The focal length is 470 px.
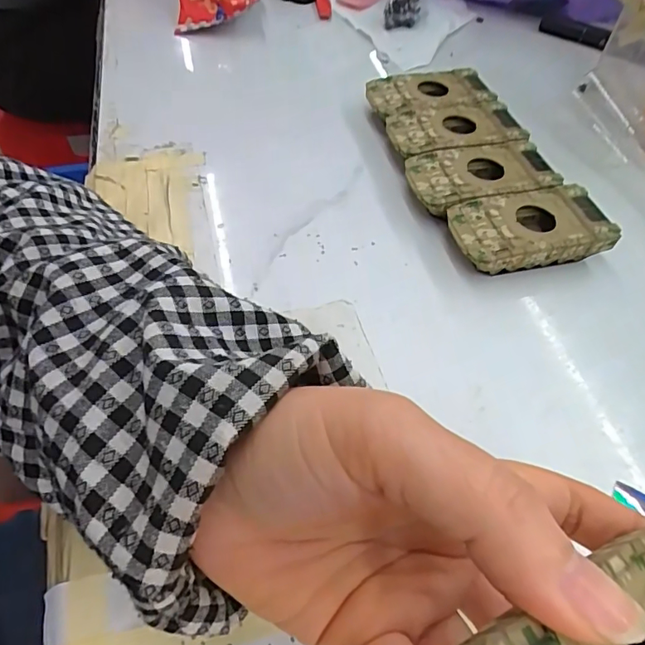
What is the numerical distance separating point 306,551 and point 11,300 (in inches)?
5.04

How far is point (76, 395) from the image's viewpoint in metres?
0.129

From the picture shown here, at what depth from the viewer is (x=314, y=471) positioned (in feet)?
0.358

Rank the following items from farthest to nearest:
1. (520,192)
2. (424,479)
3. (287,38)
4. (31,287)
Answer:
(287,38)
(520,192)
(31,287)
(424,479)

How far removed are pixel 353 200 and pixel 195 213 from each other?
4.20 inches

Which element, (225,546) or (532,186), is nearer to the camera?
(225,546)

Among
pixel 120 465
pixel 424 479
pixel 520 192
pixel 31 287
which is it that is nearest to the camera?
pixel 424 479

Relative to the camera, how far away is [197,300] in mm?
153

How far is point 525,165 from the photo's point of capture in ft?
1.042

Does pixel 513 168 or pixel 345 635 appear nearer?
pixel 345 635

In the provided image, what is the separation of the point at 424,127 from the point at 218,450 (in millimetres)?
304

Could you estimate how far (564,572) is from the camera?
0.086 m

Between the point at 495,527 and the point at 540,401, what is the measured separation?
0.249m

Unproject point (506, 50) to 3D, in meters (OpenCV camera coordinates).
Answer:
(0.194, -0.288, 0.500)

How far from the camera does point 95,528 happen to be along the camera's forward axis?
11.8 cm

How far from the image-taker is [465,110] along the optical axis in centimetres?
36.0

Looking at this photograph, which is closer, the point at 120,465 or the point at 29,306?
the point at 120,465

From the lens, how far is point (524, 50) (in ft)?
1.652

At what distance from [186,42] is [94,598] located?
1.551ft

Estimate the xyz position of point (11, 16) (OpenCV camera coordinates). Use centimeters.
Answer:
(-47.0, -46.1, 71.5)

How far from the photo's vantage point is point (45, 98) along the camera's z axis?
2.457 ft

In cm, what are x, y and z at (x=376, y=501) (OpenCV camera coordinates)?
(1.3, 4.2, 11.0)

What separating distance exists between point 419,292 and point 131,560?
8.71 inches
